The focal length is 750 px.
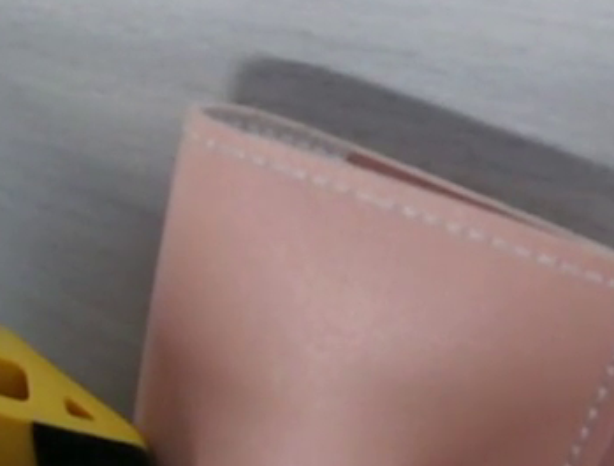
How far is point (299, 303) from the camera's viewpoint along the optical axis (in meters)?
0.098

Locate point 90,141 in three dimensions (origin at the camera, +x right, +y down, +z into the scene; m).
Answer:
(-0.040, -0.017, 0.131)

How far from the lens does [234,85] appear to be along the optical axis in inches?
4.54

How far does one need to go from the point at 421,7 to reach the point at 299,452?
2.54 inches

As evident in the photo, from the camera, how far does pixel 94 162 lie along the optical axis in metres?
0.132

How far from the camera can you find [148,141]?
0.125m

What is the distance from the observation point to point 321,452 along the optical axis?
100 mm

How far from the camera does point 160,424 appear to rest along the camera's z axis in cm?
11.7

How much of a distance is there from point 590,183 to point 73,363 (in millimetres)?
104

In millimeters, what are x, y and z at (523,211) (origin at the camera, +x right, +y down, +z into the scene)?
(29, -3, 98)

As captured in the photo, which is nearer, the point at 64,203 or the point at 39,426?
the point at 39,426

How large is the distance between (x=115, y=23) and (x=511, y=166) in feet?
0.239

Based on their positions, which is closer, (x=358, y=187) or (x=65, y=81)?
(x=358, y=187)

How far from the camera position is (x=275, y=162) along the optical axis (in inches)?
3.84

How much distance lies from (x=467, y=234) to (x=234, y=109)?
4.4 cm

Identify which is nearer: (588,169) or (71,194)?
(588,169)

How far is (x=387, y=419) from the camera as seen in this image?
9.4 centimetres

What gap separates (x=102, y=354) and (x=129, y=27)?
0.202ft

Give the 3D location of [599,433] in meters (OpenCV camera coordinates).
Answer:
(0.035, 0.025, 0.083)

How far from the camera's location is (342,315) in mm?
95

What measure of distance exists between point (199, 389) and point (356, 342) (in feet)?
0.093
